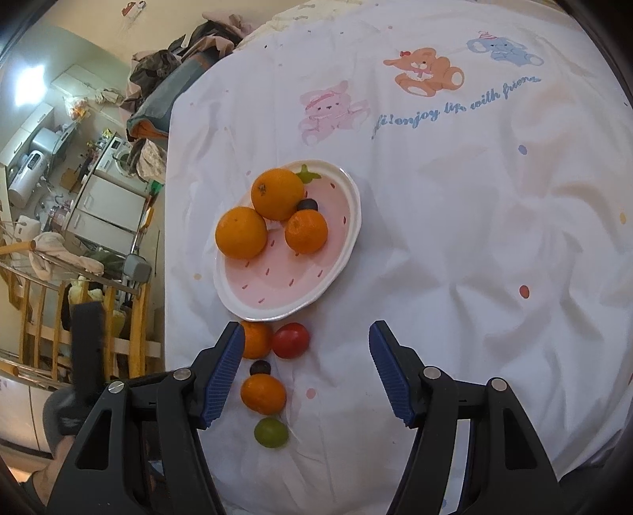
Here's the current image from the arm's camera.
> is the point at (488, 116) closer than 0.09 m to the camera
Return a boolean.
false
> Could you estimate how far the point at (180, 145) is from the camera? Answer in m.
roughly 0.435 m
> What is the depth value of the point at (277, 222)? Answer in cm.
roughly 29.7 cm
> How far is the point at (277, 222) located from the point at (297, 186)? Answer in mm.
roughly 56 mm
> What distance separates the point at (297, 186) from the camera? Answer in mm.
roughly 262 mm
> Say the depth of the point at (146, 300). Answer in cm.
roughly 123.5 cm
